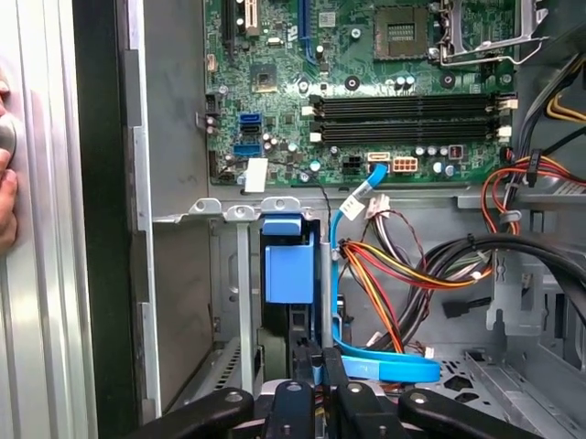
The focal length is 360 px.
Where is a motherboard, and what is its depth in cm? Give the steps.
Pixel: (330, 89)
Opposite edges: (206, 93), (511, 93)
Apparent size = 511 − 206 = 305 px
True size ≈ 23.6 cm
Distance from the camera = focal length × true size / apparent size = 360 × 23.6 / 305 = 27.9 cm
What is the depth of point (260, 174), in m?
0.240
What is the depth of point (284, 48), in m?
0.290
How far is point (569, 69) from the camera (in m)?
0.258
